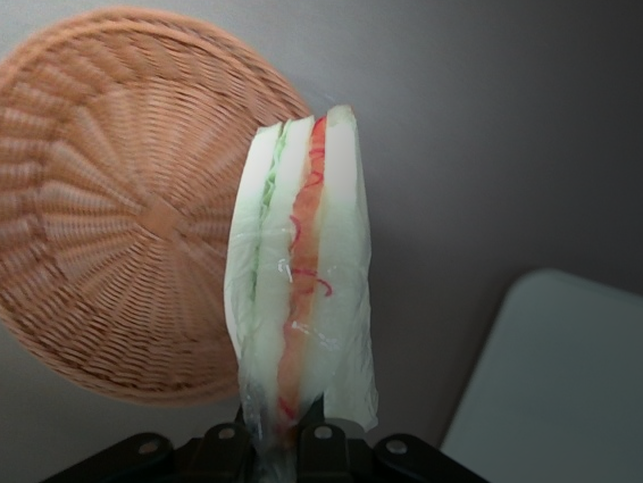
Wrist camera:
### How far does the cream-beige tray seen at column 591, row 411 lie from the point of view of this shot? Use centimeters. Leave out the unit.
39.1

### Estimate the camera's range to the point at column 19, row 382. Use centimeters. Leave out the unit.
41.6

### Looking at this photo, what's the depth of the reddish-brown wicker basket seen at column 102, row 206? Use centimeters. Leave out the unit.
36.3

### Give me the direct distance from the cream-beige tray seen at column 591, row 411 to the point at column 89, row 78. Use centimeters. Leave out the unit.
50.6

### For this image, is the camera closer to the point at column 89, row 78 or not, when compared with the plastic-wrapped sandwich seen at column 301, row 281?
no

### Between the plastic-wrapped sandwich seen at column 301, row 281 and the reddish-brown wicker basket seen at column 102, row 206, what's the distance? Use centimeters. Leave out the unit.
28.4

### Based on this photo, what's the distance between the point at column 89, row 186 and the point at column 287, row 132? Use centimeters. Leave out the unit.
24.7

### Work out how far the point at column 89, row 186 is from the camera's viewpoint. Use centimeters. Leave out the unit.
36.0

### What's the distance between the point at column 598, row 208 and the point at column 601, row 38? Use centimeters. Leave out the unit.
12.9

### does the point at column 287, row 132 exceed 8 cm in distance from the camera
yes

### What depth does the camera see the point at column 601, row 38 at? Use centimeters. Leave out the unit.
33.6

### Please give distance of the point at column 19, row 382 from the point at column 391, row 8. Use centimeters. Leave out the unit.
47.0

